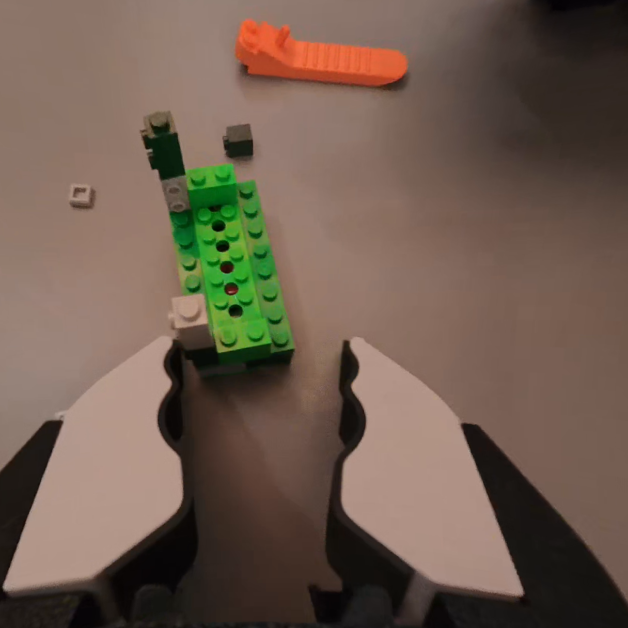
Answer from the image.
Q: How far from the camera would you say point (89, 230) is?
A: Roughly 15.5 centimeters from the viewpoint.
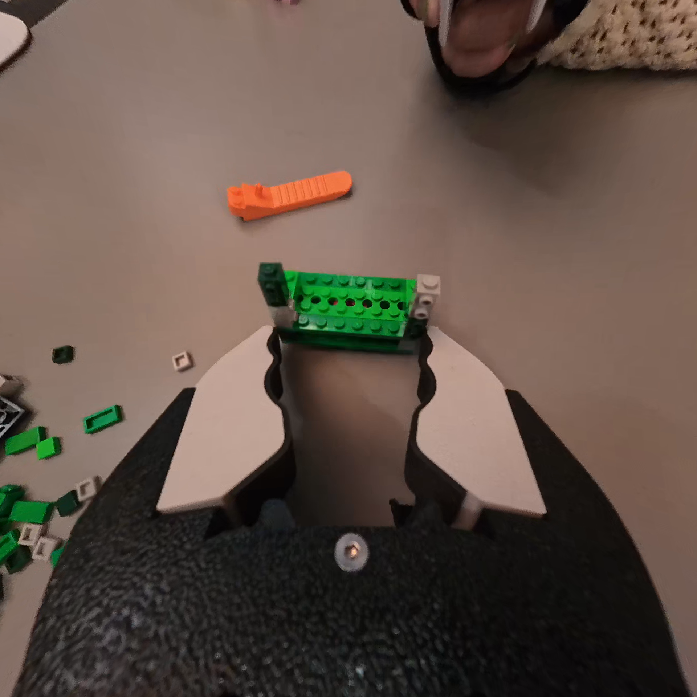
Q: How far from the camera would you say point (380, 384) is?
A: Roughly 14.4 centimeters from the viewpoint.
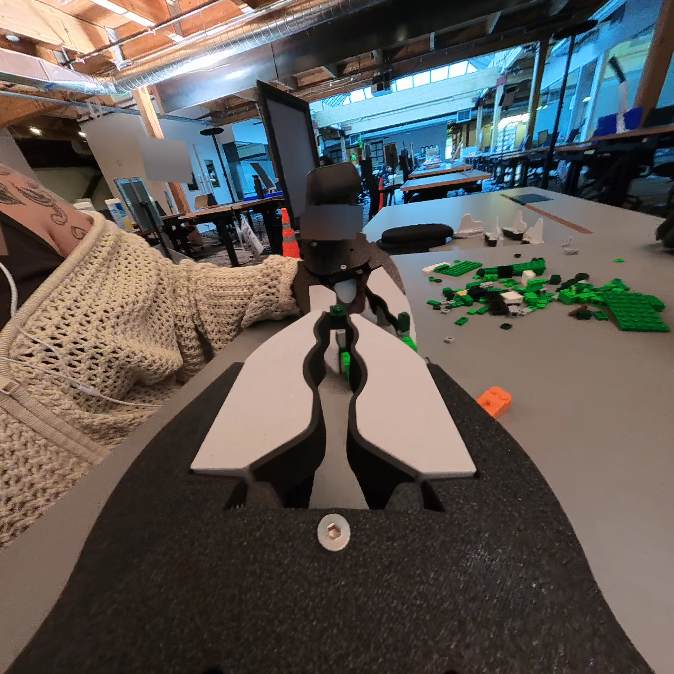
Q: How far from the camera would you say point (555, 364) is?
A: Roughly 24.2 centimeters from the viewpoint.
